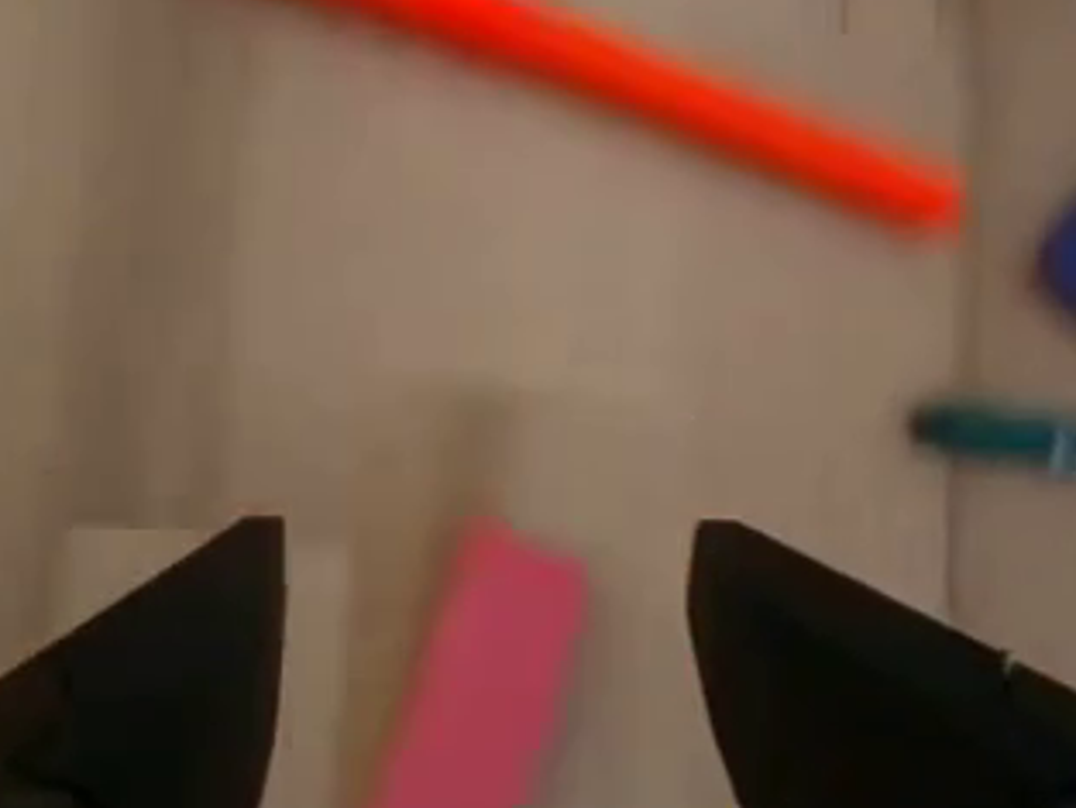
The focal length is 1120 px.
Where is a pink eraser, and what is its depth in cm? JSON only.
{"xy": [476, 703], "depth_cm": 16.2}
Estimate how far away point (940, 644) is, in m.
0.08
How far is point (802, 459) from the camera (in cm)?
17.2
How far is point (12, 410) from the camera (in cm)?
16.0
